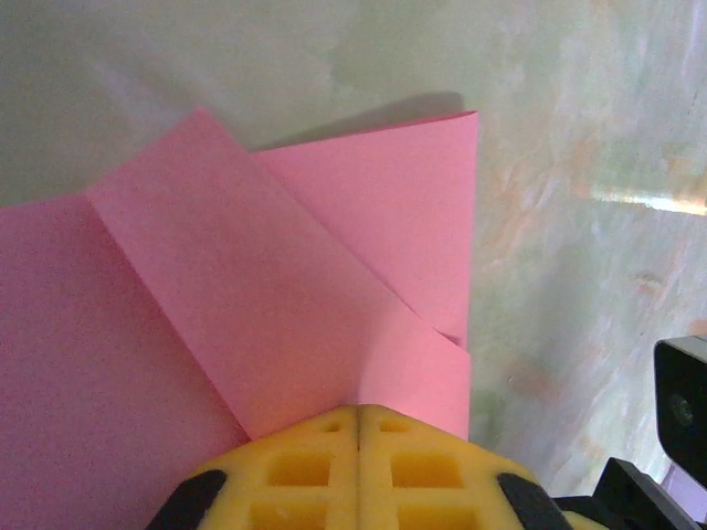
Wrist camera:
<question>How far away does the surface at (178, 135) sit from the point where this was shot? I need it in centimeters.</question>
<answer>5.6</answer>
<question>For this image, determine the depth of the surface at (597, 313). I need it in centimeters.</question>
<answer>18.9</answer>
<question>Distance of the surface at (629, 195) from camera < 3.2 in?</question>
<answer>No.</answer>
